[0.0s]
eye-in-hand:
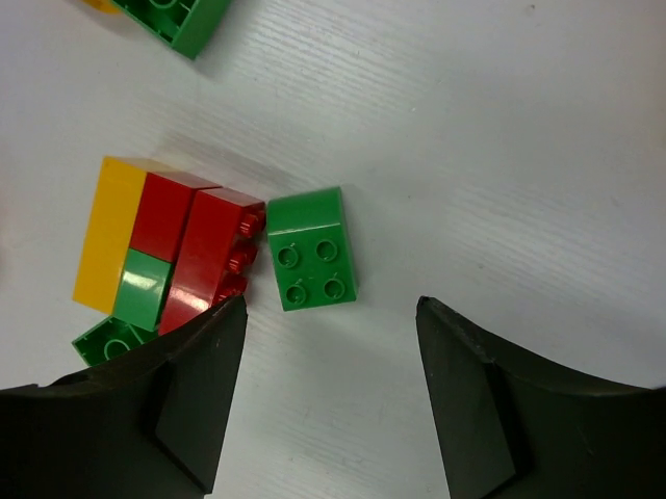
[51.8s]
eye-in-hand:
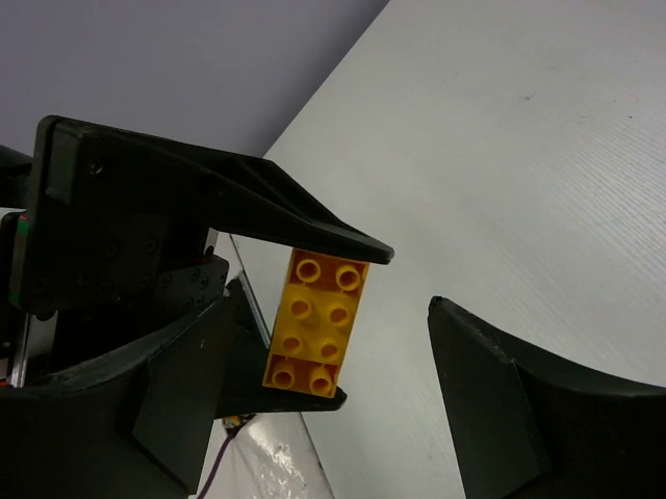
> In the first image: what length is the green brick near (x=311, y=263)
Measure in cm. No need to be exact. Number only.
5
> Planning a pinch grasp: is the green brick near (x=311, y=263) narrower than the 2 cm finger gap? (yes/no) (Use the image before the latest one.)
No.
